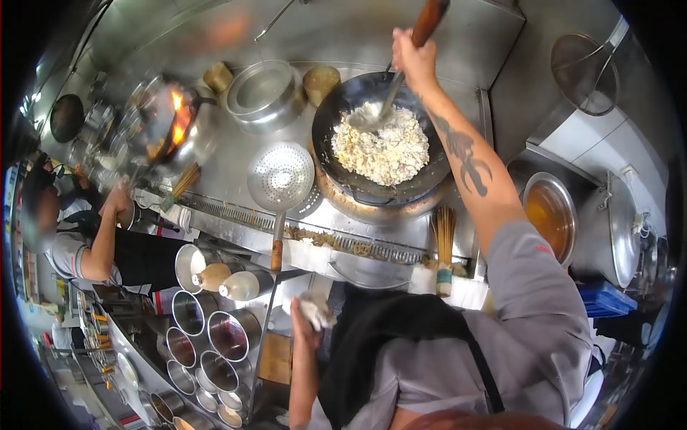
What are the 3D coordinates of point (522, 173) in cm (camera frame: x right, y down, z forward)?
(65.7, -13.5, 61.5)

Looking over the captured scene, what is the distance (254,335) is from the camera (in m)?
0.639

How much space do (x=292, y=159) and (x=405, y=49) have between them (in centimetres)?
59.4

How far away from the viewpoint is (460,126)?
0.960ft

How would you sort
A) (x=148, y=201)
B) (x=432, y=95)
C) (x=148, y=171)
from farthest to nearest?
(x=148, y=201) > (x=148, y=171) > (x=432, y=95)

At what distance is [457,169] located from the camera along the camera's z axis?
318mm

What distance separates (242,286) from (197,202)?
0.593 m

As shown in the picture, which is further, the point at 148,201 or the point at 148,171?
the point at 148,201

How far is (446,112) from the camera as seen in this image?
11.72 inches

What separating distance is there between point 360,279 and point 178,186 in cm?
90.0

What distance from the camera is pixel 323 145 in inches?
25.76

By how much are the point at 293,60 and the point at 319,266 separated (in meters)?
0.931

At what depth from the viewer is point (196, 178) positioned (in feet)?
2.851

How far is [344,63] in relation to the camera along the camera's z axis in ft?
2.928

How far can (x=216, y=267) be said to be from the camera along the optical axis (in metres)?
0.562

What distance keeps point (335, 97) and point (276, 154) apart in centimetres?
29.8

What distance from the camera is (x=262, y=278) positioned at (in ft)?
2.186

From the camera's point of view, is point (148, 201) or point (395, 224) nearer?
point (395, 224)

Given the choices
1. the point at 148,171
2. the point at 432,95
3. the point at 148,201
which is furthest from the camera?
the point at 148,201

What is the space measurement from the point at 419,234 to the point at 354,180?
0.310 metres

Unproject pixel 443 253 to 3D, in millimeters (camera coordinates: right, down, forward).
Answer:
(303, 134, 622)

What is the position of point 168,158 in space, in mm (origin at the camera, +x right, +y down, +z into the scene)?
(-856, -250, 807)

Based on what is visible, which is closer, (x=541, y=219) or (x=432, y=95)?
(x=432, y=95)
